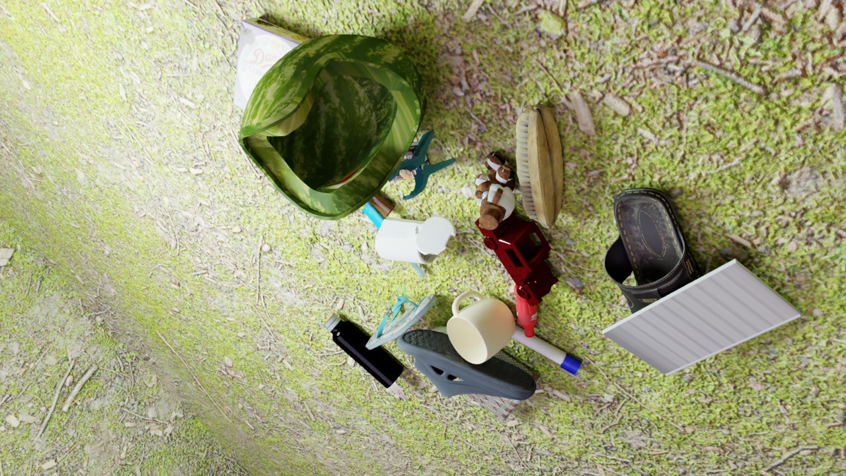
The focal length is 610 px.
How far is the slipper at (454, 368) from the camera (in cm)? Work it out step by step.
Opposite edges: (396, 344), (534, 392)
True span parallel to the image plane ≈ 27.2 cm
Apparent span = √((534 - 396)² + (392 - 344)²) = 146 px
Distance from the camera = focal length · true span / apparent span = 610 · 27.2 / 146 = 113.6 cm
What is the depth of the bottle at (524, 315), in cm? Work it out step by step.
Opposite edges: (518, 287), (525, 334)
True span parallel to the image plane ≈ 8.1 cm
Apparent span = √((525 - 518)² + (334 - 287)²) = 48 px
Distance from the camera = focal length · true span / apparent span = 610 · 8.1 / 48 = 102.9 cm
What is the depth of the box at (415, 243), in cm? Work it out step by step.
Opposite edges: (376, 235), (455, 235)
True span parallel to the image plane ≈ 13.7 cm
Apparent span = 455 - 376 = 79 px
Distance from the camera = focal length · true span / apparent span = 610 · 13.7 / 79 = 105.8 cm
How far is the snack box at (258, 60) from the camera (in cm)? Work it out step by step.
Opposite edges: (300, 35), (235, 105)
True span parallel to the image plane ≈ 15.6 cm
Apparent span = √((300 - 235)² + (105 - 35)²) = 96 px
Distance from the camera = focal length · true span / apparent span = 610 · 15.6 / 96 = 99.1 cm
